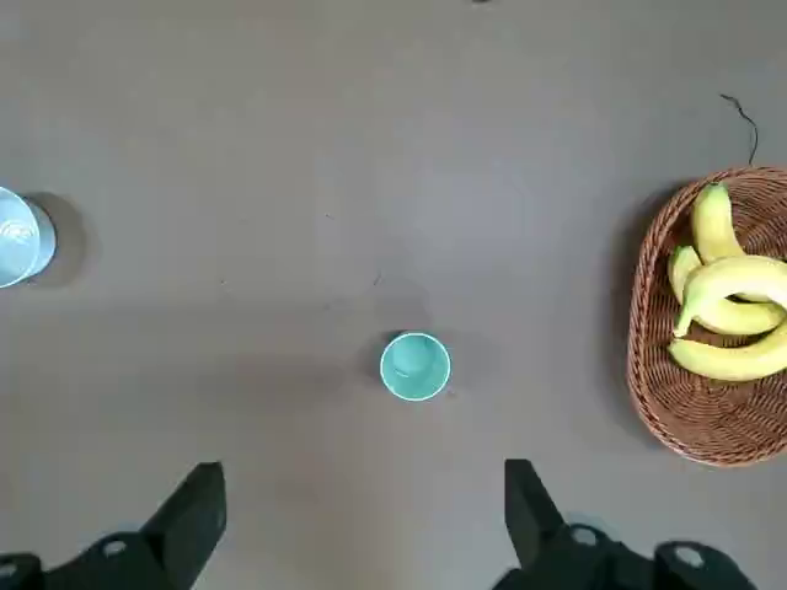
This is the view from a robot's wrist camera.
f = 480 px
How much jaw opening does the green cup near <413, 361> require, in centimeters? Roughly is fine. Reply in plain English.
In reality, the green cup near <413, 361> is 8 centimeters wide.
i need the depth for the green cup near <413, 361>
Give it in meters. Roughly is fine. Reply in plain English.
Relative to the camera, the green cup near <413, 361> sits at a depth of 0.60 meters.
